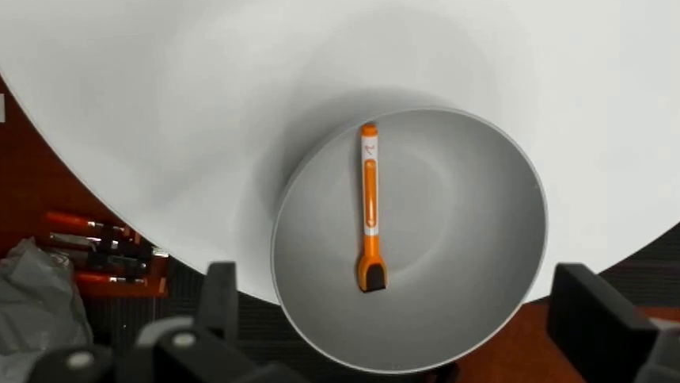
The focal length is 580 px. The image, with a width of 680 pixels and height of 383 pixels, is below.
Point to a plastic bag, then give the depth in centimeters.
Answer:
(25,296), 97.7 centimeters

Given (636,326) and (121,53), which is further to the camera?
(121,53)

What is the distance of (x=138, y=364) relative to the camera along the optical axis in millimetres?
110

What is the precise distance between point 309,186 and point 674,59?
27.8cm

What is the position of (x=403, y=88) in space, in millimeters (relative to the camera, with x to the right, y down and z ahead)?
(41, -68, 396)

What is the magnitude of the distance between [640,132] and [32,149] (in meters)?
1.006

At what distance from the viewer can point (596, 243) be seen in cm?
47.0

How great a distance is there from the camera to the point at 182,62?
35.3cm

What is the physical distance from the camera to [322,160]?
1.207ft

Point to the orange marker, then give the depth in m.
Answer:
[371,193], 0.361 m

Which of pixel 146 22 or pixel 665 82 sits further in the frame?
pixel 665 82

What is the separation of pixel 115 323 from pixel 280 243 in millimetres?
1022

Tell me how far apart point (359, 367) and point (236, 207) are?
0.428 ft

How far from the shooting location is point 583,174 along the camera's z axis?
1.476 feet

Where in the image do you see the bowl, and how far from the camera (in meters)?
(469, 263), 0.413 meters

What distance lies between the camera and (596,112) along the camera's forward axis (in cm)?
43.7

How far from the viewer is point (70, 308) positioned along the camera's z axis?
102.9cm

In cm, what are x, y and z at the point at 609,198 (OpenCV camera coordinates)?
(20.2, 0.6, 46.2)

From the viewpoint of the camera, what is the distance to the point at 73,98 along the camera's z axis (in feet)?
1.111

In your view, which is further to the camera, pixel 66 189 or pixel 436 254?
pixel 66 189
